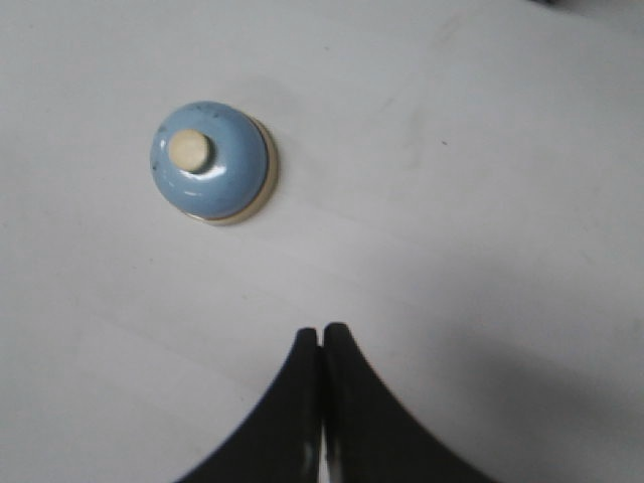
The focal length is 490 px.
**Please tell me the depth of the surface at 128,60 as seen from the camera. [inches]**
Somewhere near 10.6 inches.

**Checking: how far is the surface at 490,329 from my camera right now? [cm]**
It's 23.6 centimetres away.

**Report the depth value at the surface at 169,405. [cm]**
Maybe 25.3 centimetres.

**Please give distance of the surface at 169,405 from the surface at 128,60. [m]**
About 0.184 metres apart.

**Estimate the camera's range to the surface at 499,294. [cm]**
I'd say 23.6 centimetres.

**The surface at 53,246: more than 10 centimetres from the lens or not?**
Yes.

